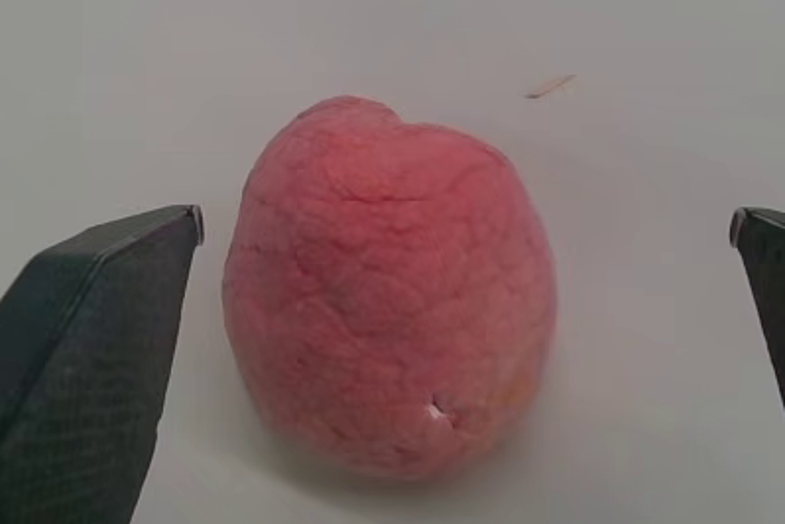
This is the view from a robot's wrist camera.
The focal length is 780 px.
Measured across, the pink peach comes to 5.8 centimetres.
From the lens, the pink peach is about 11.8 centimetres away.
